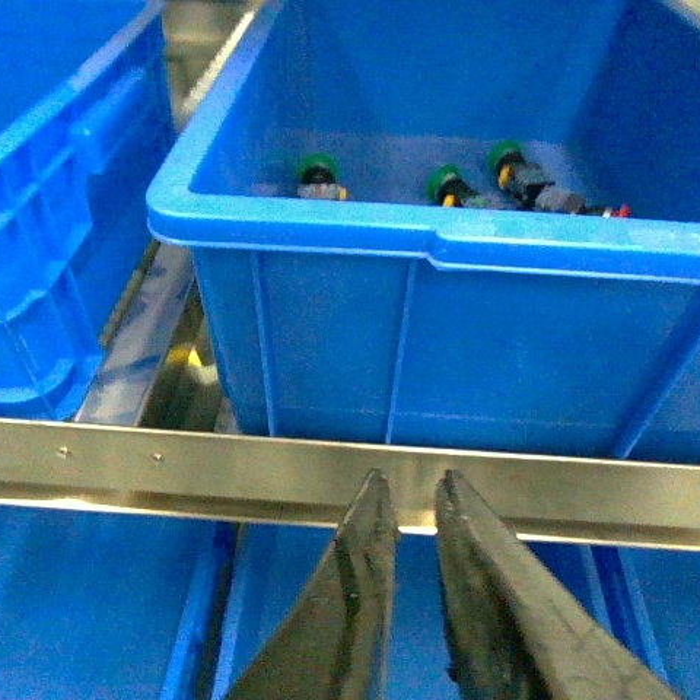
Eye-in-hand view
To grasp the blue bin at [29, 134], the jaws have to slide left.
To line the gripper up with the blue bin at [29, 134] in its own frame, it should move 17 centimetres to the left and 2 centimetres up.
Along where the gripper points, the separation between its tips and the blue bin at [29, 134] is 23 centimetres.
